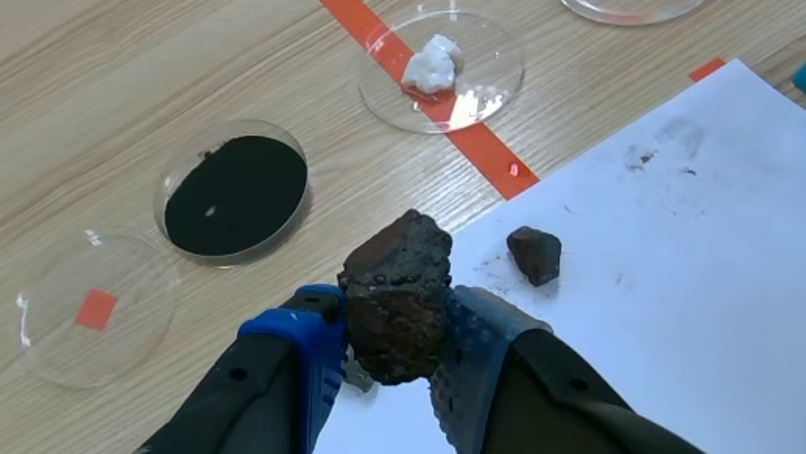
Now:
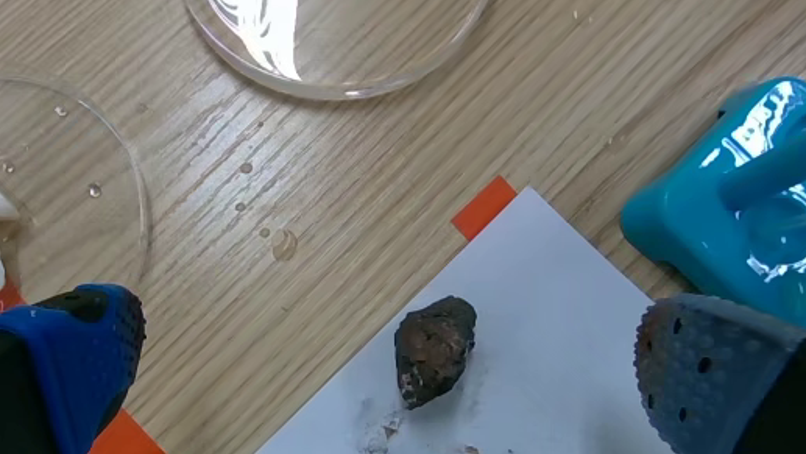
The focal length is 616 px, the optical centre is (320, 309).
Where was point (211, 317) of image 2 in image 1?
[551, 108]
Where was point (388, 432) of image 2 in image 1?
[643, 160]
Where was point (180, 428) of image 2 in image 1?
[528, 150]
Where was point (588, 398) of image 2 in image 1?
[765, 154]
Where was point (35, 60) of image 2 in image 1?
[472, 5]
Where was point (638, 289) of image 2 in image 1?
[803, 109]
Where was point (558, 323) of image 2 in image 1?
[749, 120]
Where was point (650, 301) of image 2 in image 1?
out of view
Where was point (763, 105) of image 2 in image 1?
out of view
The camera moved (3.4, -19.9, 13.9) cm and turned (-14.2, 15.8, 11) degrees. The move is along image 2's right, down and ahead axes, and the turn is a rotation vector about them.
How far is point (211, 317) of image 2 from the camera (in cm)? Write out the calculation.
In image 1: (551, 108)
Lens distortion: small
Without the rotation = (551, 108) rotated by (14.2, -15.8, -11) degrees = (329, -91)
Shift in y = -91 - 317 = -408 px
Pixels from centre = -91 - 309 = -400 px
Depth = (focal length * move down - pixels from centre * move ahead) / shift = (616 * (-19.9) - (-400) * 13.9) / (-408) = (-12258.4 - (-5560)) / (-408) = -6698.4 / (-408) = 16.4 cm
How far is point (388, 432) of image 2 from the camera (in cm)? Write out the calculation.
In image 1: (643, 160)
Lens distortion: small
Without the rotation = (643, 160) rotated by (14.2, -15.8, -11) degrees = (423, -38)
Shift in y = -38 - 432 = -470 px
Pixels from centre = -38 - 309 = -347 px
Depth = (focal length * move down - pixels from centre * move ahead) / shift = (616 * (-19.9) - (-347) * 13.9) / (-470) = (-12258.4 - (-4823.3)) / (-470) = -7435.1 / (-470) = 15.8 cm
